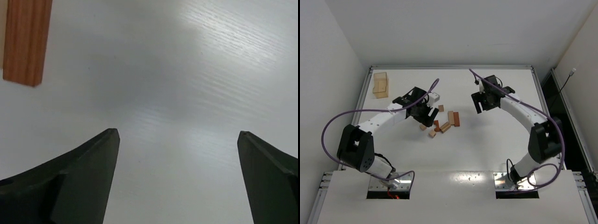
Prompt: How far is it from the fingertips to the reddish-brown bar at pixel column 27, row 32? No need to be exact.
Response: 17 cm.

